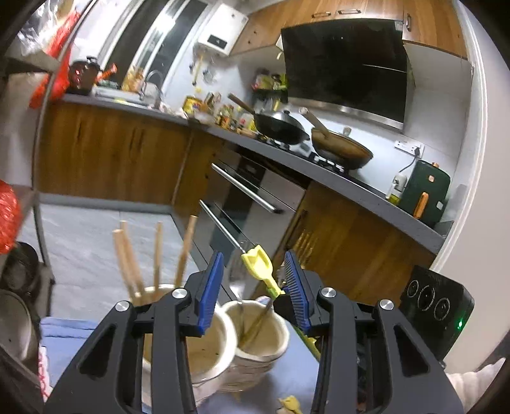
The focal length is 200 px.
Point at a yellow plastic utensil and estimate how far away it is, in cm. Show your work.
Location: (257, 264)
Edges: (254, 278), (273, 267)
Size in pixels = sqrt((273 - 254)**2 + (278 - 267)**2) = 22 px
Physical size ~ 1.6 cm
Distance = focal length * physical size / size in pixels = 200 * 1.6 / 22 = 14.5 cm
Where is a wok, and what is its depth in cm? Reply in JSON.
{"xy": [280, 127], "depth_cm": 100.1}
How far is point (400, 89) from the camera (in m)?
0.647
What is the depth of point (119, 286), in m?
0.738
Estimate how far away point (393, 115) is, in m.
0.754
